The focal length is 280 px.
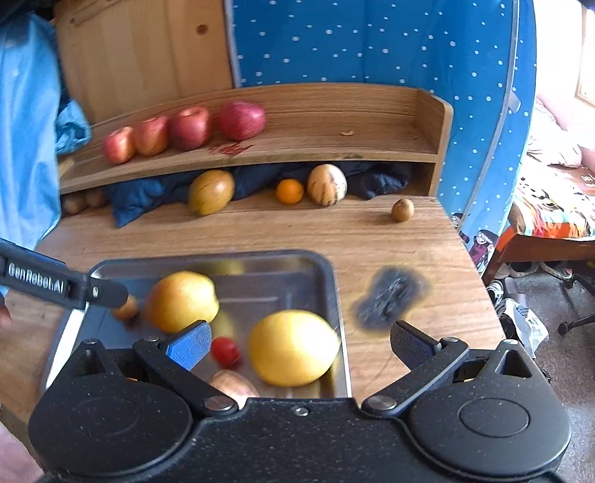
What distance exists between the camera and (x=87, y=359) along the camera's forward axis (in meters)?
0.07

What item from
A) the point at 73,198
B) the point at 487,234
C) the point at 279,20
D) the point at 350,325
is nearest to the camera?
the point at 350,325

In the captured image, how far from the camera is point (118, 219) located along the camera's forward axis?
35.9 centimetres

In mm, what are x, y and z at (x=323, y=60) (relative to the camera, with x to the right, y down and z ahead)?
(33, -284, 332)

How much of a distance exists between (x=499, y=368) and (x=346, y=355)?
0.14 m

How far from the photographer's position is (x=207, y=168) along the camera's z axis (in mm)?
348

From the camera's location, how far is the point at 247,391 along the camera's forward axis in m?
0.16

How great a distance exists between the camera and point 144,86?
0.36m

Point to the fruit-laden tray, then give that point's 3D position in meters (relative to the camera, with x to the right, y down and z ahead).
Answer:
[333,298], at (0.028, 0.038, 0.241)

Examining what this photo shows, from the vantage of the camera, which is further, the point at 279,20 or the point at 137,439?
the point at 279,20

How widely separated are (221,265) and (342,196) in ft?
0.56

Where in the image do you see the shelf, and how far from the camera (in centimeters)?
(335, 145), 34.0 centimeters

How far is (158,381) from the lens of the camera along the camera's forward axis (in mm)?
66

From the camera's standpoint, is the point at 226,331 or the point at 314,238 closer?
the point at 226,331

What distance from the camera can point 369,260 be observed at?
28.7cm

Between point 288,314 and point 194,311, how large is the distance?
2.96 inches

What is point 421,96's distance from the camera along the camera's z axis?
0.34 meters

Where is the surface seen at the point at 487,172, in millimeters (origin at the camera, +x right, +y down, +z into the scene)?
(318, -143, 382)

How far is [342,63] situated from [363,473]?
44.3 centimetres
